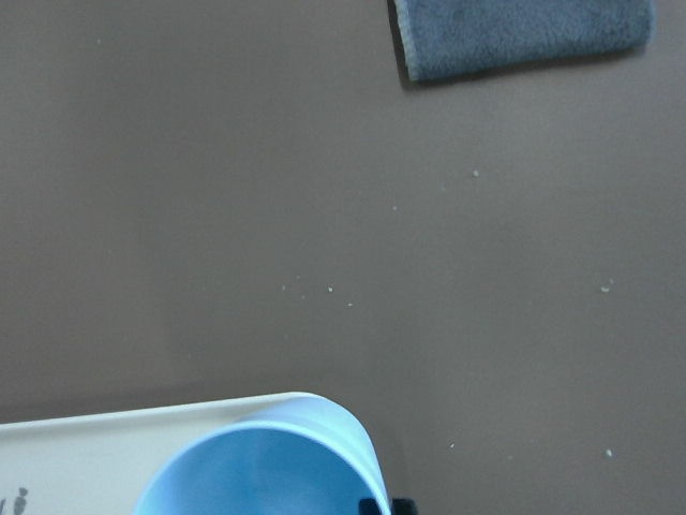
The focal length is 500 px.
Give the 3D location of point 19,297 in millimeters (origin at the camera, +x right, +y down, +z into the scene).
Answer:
(-186, 24, 284)

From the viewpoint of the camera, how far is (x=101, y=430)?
0.27 metres

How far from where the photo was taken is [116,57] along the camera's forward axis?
29.0 centimetres

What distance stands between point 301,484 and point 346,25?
24.0cm

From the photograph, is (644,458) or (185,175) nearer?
(644,458)

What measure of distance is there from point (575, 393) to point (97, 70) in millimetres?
315

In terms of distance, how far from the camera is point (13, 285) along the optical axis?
285 millimetres

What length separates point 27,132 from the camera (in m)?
0.29

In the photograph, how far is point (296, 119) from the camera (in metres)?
0.27

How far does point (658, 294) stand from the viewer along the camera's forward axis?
23.7 centimetres

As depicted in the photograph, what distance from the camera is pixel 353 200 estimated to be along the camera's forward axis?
262 mm

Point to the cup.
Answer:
(258, 466)

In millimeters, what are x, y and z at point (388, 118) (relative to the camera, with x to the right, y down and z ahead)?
(23, -73, 263)

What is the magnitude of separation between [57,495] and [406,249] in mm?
230

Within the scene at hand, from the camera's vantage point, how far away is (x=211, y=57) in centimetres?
28.1

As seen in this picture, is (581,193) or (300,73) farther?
(300,73)

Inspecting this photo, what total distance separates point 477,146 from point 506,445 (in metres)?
0.15
